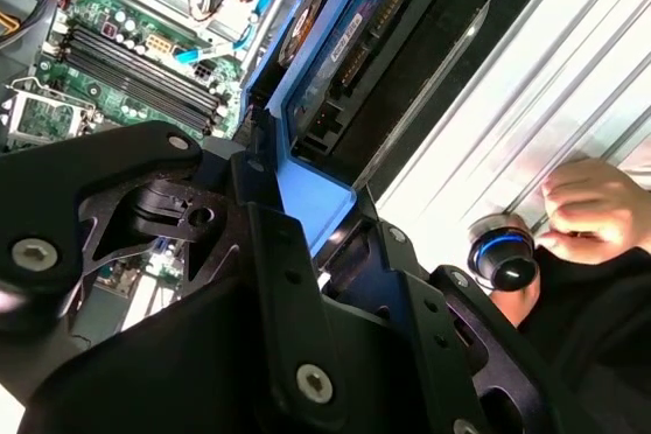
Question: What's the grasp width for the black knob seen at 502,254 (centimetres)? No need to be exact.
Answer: 6 centimetres

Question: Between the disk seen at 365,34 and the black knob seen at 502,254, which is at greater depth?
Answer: the black knob

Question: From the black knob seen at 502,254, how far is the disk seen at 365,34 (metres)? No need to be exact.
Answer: 0.39 metres

